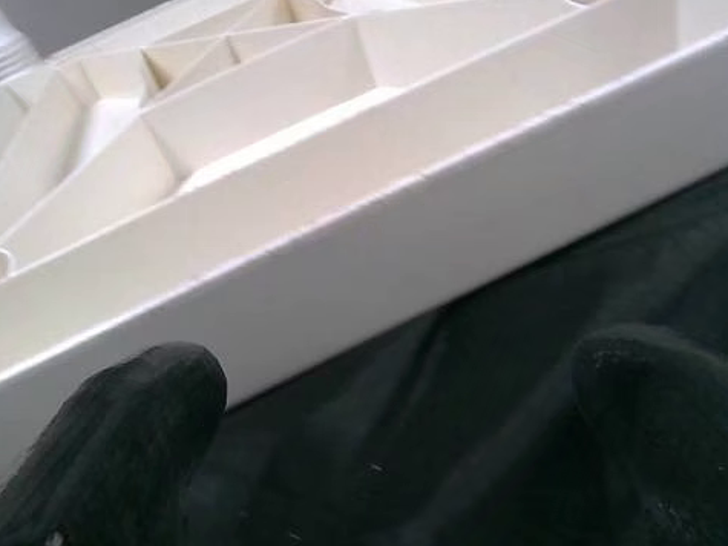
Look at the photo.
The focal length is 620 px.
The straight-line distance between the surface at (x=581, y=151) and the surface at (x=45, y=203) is 0.162 m.
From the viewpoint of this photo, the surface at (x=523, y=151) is 0.129 m away.
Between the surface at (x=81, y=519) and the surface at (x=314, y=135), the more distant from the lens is the surface at (x=314, y=135).
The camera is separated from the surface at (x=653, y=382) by 0.077 m.
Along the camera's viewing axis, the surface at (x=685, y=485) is 0.073 m out.
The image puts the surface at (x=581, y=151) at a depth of 0.132 m.
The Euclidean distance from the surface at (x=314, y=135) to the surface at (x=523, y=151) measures 0.056 m.
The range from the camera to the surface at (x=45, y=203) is 0.197 m.
